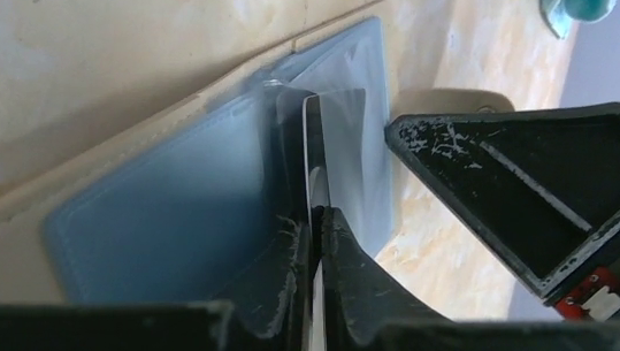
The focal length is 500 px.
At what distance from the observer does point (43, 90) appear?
0.094 meters

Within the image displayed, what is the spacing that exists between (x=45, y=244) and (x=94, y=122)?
0.087 ft

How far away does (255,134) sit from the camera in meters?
0.143

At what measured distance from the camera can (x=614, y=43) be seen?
531 mm

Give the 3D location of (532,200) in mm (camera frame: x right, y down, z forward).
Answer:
(73, 8, 162)

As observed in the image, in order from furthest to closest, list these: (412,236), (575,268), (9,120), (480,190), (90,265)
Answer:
1. (412,236)
2. (480,190)
3. (575,268)
4. (90,265)
5. (9,120)

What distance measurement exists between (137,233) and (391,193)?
0.131 meters

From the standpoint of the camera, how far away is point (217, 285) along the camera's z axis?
146 millimetres

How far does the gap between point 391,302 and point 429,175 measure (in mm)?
106

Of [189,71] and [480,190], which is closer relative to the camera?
[189,71]

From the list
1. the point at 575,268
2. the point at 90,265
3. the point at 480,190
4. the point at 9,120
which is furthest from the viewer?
the point at 480,190

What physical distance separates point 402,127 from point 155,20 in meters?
0.104

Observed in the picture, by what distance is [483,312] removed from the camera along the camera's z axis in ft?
1.372

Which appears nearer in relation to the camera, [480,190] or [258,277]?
[258,277]

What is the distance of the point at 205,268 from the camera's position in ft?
0.459

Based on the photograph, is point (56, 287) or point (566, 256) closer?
point (56, 287)

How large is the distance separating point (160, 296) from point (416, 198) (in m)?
0.153

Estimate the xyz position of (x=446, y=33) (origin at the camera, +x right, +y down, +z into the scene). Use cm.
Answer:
(6.6, -6.8, 23.6)

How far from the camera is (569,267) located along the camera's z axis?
143 mm

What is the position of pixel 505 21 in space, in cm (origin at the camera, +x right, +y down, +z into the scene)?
(12.1, -9.6, 30.3)

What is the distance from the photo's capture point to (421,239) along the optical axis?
0.268m

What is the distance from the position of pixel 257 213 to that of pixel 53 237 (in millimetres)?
61

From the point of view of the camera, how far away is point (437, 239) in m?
0.289
